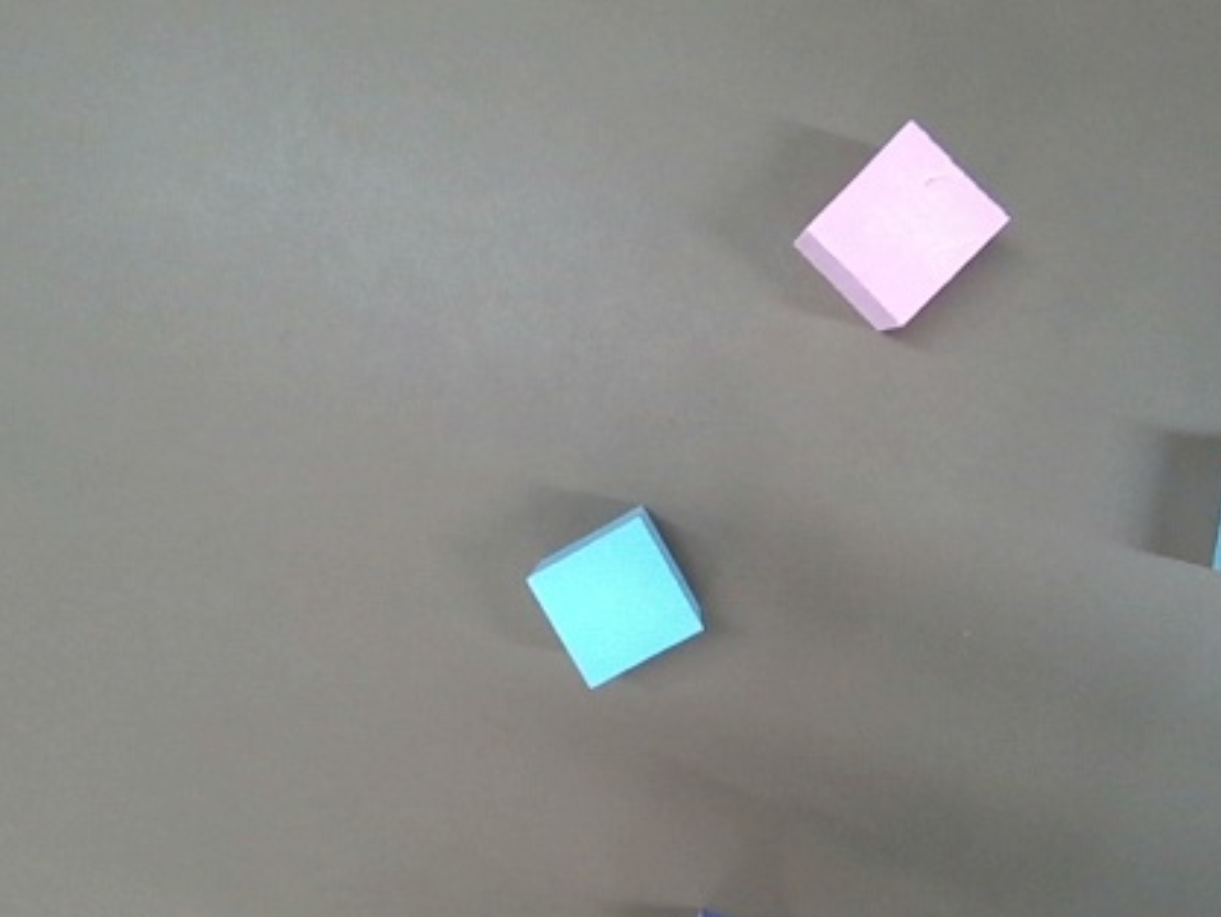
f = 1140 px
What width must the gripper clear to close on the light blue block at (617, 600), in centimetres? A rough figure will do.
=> 6 cm.
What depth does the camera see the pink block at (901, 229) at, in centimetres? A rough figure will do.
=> 48 cm.
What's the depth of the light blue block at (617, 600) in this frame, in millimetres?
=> 521 mm.
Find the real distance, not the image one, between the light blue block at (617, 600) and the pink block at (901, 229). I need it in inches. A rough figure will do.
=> 8 in.
